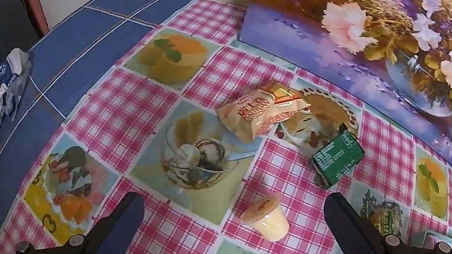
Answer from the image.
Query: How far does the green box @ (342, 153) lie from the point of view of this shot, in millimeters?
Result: 231
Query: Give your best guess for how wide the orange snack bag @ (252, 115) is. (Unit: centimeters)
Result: 5
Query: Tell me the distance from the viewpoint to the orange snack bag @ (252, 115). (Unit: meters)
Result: 0.23
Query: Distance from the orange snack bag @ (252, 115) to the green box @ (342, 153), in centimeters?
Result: 12
